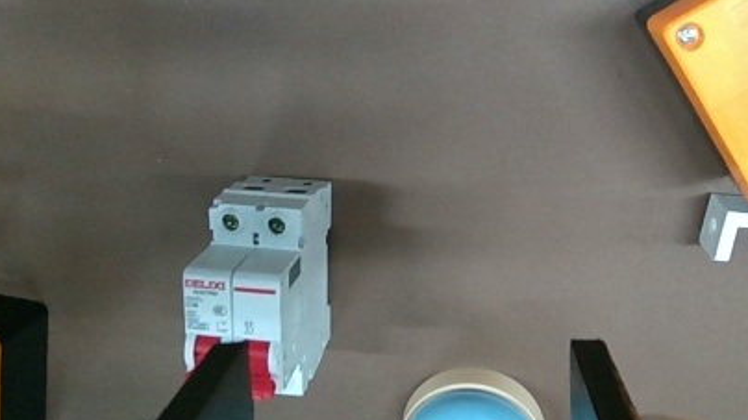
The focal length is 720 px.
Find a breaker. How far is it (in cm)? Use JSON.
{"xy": [256, 287], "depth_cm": 24.5}
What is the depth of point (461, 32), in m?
0.287
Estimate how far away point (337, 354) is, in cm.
32.0
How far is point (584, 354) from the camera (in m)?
0.142
